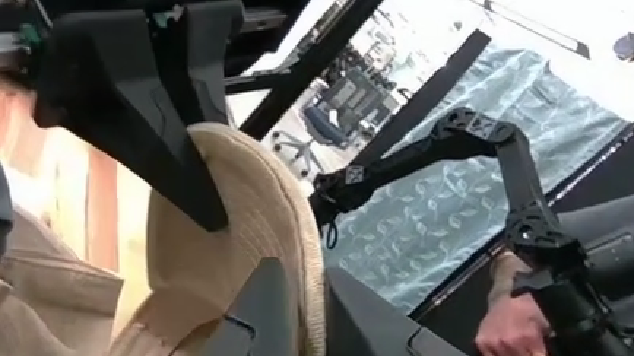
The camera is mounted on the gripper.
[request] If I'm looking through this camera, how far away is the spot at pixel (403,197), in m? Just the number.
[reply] 2.817
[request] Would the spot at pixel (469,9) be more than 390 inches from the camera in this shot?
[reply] No.
